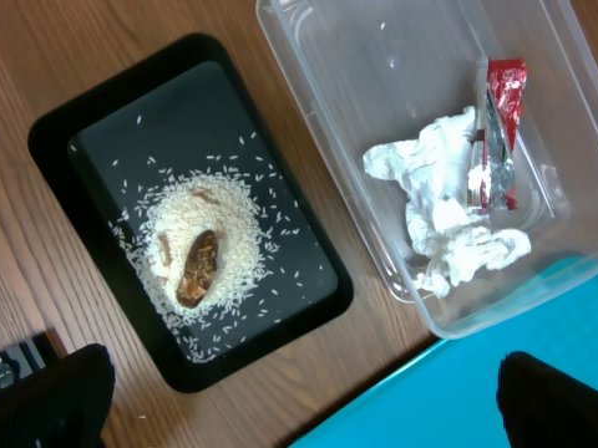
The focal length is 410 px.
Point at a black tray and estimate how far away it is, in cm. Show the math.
Location: (180, 91)
Edges: (114, 77), (267, 353)
Apparent span = √((267 - 114)² + (353 - 77)²) = 316 px
Actual span ≈ 28.2 cm
Distance = focal length × actual span / apparent span = 410 × 28.2 / 316 = 36.6 cm
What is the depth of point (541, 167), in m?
0.381
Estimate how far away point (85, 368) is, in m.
0.084
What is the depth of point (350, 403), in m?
0.395
